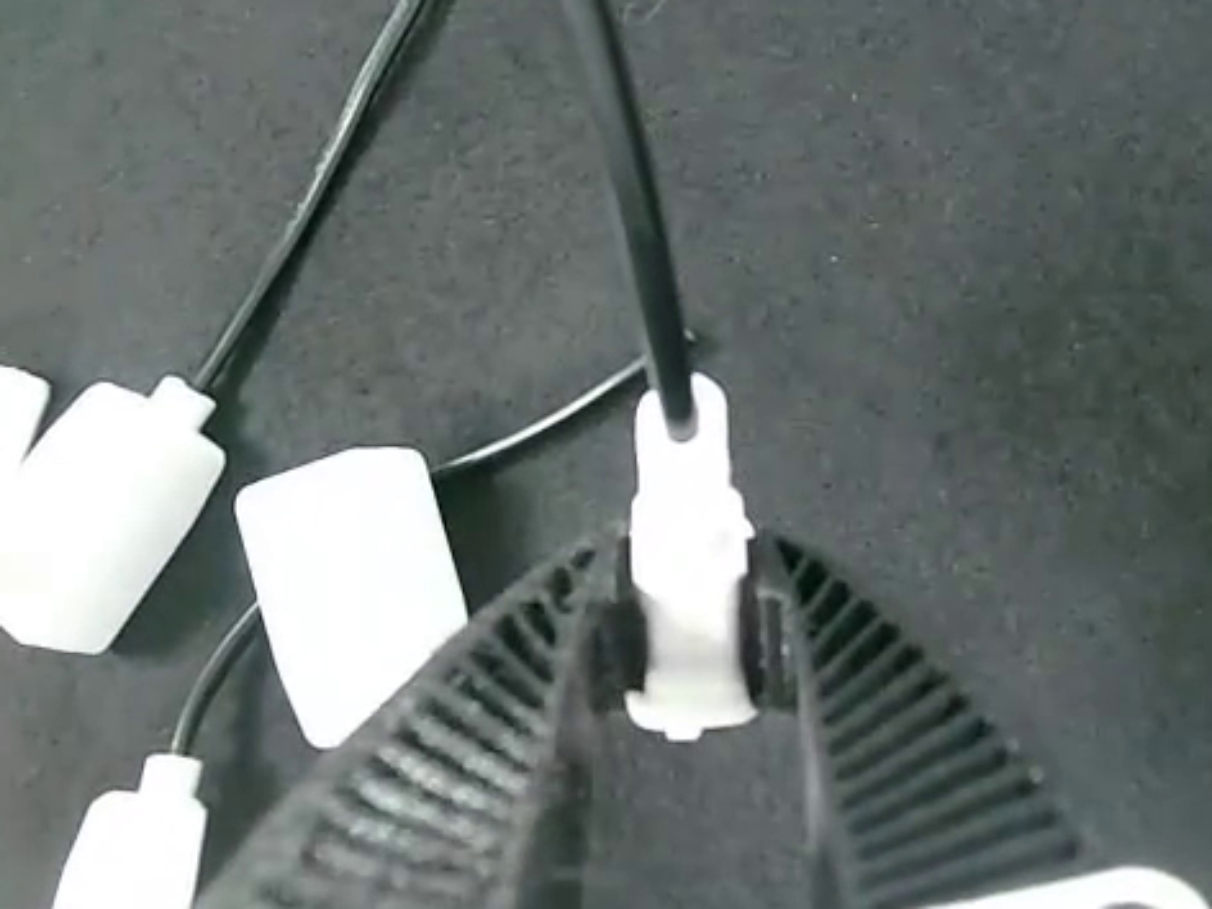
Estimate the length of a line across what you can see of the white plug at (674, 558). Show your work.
True size ≈ 1.2 cm
Opposite edges: (630, 558), (745, 558)
Size in the image = 745 − 630 = 115 px
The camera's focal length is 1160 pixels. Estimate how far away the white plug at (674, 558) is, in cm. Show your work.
Distance from the camera = focal length × true size / size in the image = 1160 × 1.2 / 115 = 12.1 cm
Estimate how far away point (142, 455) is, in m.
0.231
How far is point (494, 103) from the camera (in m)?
0.238
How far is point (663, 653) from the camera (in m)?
0.127
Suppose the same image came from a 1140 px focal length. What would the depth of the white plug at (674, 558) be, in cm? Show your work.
Distance from the camera = focal length × true size / size in the image = 1140 × 1.2 / 115 = 11.9 cm
